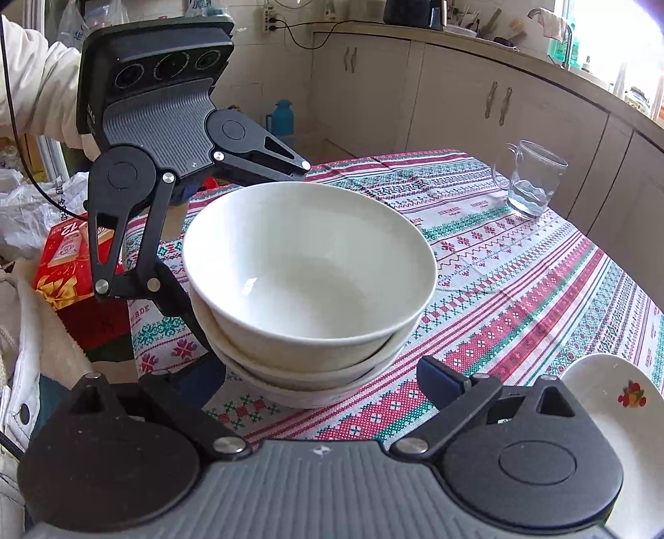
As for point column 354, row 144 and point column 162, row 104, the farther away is point column 354, row 144.
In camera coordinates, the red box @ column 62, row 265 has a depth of 41.3 centimeters.
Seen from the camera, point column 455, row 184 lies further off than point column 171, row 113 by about 25.1 centimeters.
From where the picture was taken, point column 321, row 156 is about 170.5 centimeters away.
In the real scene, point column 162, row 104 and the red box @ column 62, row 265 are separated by 45.9 centimeters, point to point.
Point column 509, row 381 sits 18.4 centimeters from the camera.
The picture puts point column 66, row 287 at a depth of 37.0 centimeters.
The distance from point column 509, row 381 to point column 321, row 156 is 173.6 centimeters.
